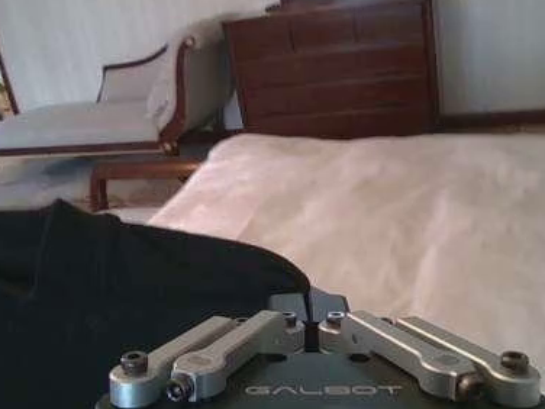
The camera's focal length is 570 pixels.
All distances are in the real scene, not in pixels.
Q: How long would a straight line from the spot at [148, 65] to the spot at [418, 39] be? Tell me briefly.
A: 1.86 meters
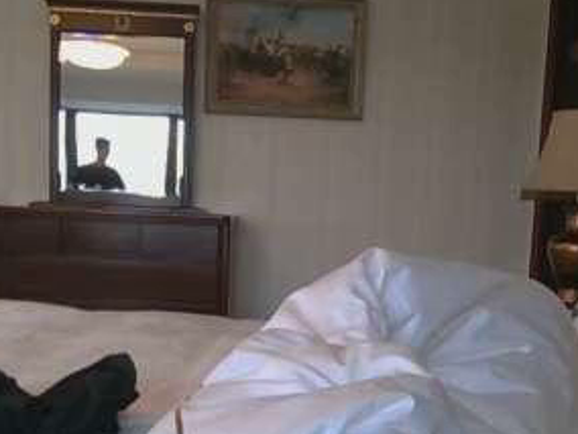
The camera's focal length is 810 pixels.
Q: How long would a straight line from the spot at [112, 82] to the spot at [483, 35] be? Tell me briefly.
A: 1.89 meters
